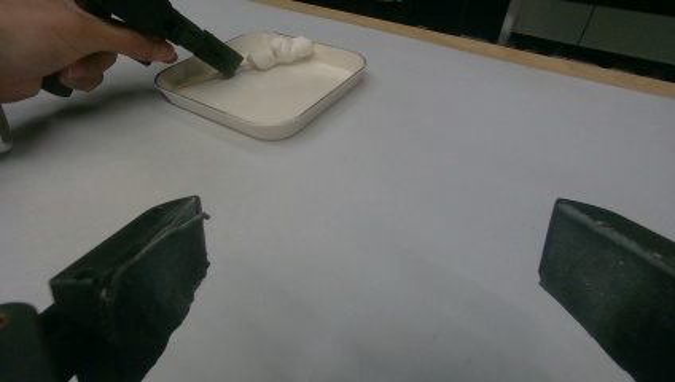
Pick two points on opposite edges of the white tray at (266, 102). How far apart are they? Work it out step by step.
Real size ≈ 15.0 cm
Edges: (177, 105), (354, 84)
Size in pixels = sqrt((354 - 177)^2 + (105 - 84)^2) = 178 px
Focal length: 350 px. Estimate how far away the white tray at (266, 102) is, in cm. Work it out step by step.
Distance = focal length * real size / size in pixels = 350 * 15.0 / 178 = 29.5 cm
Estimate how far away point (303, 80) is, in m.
0.33
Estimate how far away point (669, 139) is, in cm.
26.7
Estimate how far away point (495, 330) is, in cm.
15.7
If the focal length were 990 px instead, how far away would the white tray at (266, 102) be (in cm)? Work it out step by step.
Distance = focal length * real size / size in pixels = 990 * 15.0 / 178 = 83.4 cm
